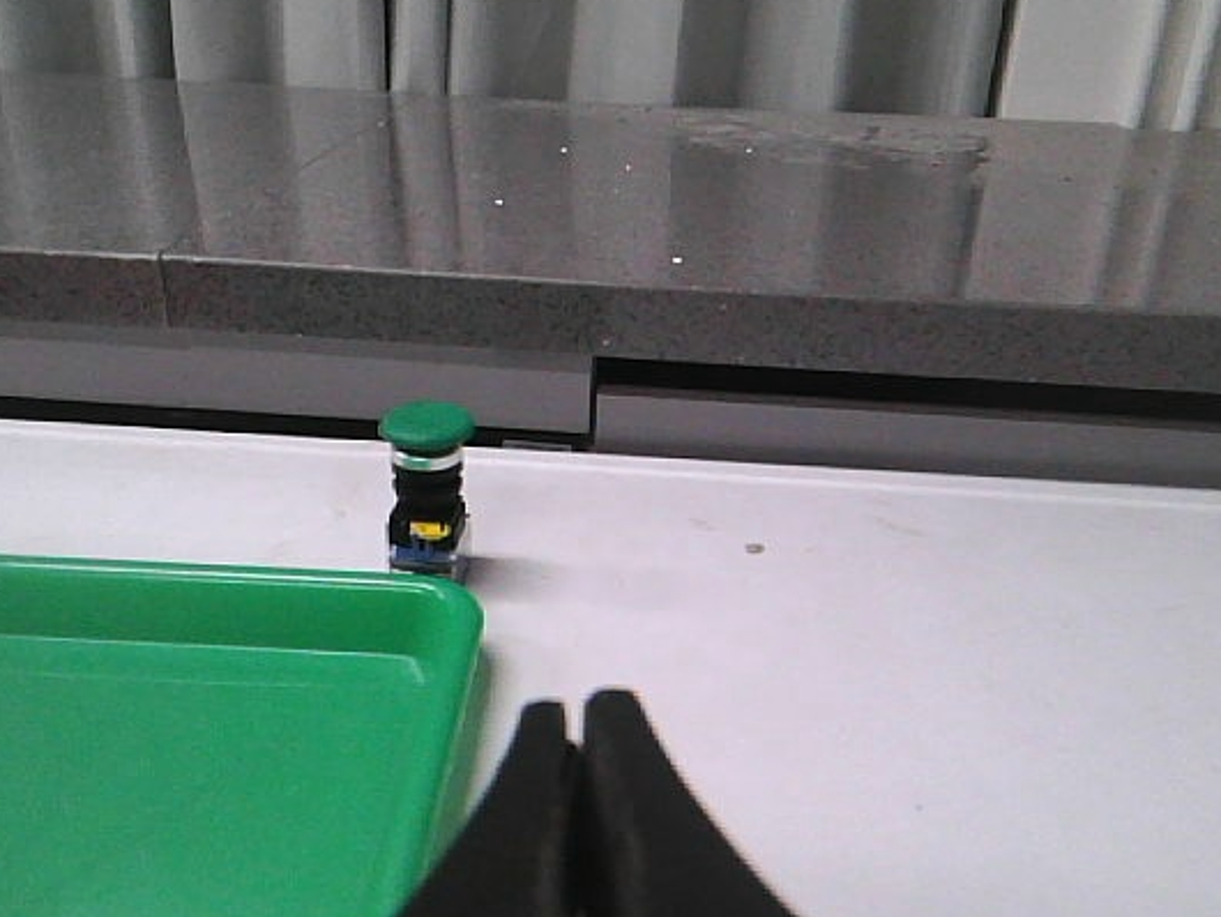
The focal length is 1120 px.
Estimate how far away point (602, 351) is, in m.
0.591
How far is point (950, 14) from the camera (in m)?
1.063
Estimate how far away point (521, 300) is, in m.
0.583
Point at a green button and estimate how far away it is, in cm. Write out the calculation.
Pixel: (427, 425)
Endpoints: (381, 427), (473, 427)
Size in pixels = 473 - 381 = 92 px
Actual size ≈ 3.7 cm
Depth = focal length * actual size / size in pixels = 1120 * 3.7 / 92 = 45.0 cm
